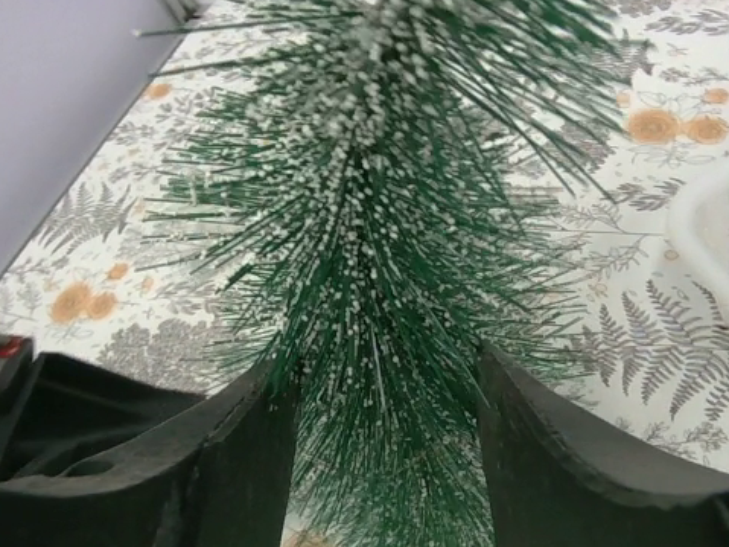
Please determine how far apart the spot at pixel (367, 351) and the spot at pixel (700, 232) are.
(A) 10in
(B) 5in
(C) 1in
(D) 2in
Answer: (A) 10in
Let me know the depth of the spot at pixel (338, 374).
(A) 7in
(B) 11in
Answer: (A) 7in
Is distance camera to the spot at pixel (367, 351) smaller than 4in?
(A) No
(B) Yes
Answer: (A) No
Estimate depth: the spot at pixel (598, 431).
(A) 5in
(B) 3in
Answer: (B) 3in
